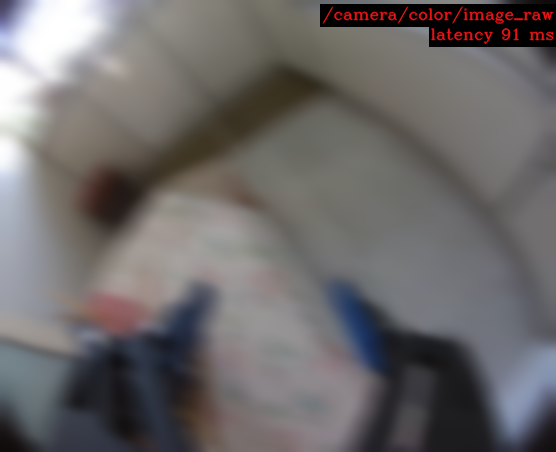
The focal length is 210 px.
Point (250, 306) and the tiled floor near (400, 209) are 430mm apart.
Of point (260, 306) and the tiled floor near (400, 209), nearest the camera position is point (260, 306).
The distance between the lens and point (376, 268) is 448mm.
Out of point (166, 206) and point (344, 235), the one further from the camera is point (344, 235).
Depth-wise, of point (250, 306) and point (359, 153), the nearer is point (250, 306).
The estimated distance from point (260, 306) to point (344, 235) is 329mm.
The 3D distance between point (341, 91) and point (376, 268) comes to 663mm.
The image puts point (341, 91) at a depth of 671mm.
